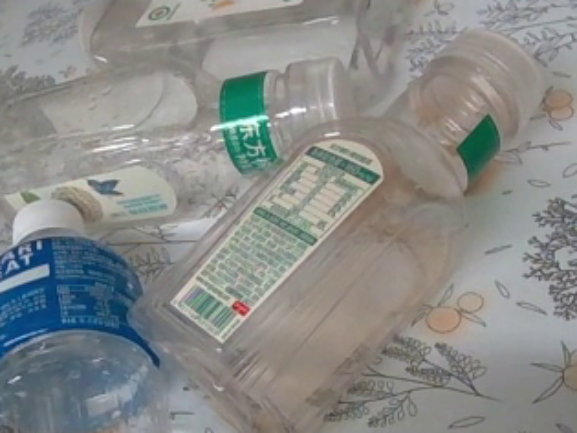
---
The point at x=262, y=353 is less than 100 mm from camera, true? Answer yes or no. No
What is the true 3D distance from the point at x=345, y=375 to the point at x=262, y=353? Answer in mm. 39 mm
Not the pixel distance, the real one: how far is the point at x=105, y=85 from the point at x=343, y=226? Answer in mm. 143 mm
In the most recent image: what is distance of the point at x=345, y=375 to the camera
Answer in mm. 229 mm
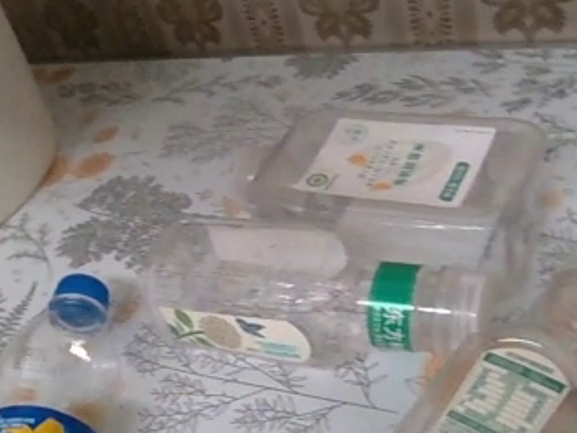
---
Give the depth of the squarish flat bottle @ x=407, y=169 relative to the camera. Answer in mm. 364 mm
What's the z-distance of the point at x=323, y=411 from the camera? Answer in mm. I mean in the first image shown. 228 mm
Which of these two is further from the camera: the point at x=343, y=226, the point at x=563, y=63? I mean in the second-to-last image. The point at x=563, y=63
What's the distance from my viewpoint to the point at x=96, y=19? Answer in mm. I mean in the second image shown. 688 mm
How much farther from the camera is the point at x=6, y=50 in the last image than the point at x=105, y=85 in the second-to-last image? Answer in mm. 198 mm
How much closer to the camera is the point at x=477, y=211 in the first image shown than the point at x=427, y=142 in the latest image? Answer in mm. 100 mm
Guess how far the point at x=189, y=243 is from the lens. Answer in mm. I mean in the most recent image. 355 mm
